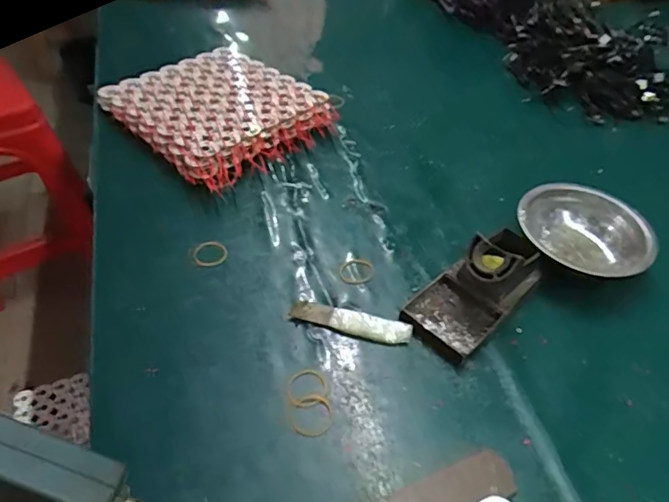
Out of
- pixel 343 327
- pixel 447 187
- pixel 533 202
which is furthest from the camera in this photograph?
pixel 447 187

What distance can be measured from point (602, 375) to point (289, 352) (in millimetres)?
266

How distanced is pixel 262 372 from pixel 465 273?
206 mm

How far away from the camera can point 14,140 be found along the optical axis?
958 millimetres

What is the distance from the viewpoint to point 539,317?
0.466m

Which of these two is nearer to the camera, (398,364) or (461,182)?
(398,364)

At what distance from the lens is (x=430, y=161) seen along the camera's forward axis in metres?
0.623

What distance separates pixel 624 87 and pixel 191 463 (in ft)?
2.407

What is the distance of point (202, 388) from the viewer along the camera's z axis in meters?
0.392

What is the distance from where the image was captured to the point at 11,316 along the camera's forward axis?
118.1cm

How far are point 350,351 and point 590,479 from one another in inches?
7.88

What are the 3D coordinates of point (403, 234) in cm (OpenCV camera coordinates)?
(7.3, -1.8, 54.1)

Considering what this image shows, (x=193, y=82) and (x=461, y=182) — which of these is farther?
(x=193, y=82)

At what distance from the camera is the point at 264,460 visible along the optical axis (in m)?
0.366

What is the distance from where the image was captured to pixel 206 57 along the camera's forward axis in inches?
27.82

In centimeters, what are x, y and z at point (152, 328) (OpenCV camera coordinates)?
(-15.3, 6.5, 42.9)

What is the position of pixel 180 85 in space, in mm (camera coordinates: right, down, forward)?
(-191, -206, 636)

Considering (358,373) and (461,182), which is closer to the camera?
(358,373)

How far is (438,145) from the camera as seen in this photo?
0.642 metres

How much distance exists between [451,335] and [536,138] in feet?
1.192

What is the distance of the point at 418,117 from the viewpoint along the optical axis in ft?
2.250

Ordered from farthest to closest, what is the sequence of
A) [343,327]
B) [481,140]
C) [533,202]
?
[481,140] → [533,202] → [343,327]

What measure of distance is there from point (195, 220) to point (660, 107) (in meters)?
0.660
